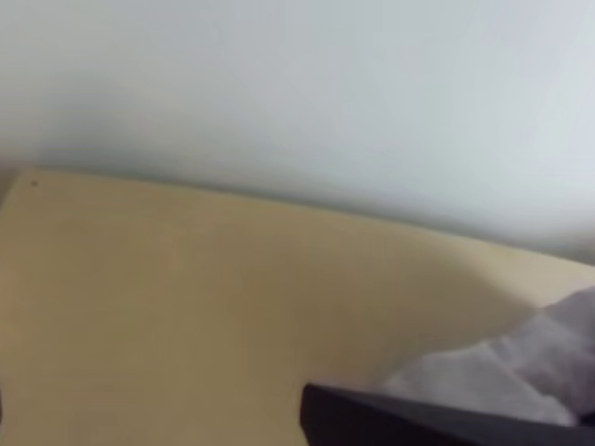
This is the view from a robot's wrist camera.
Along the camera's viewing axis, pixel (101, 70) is 59.0 cm out.
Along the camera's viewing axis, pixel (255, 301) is 47.5 cm out.
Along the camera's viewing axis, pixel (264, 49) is 58.6 cm out.
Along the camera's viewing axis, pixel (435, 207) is 74.5 cm out.
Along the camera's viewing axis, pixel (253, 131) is 65.9 cm out.
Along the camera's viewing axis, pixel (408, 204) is 74.0 cm out.
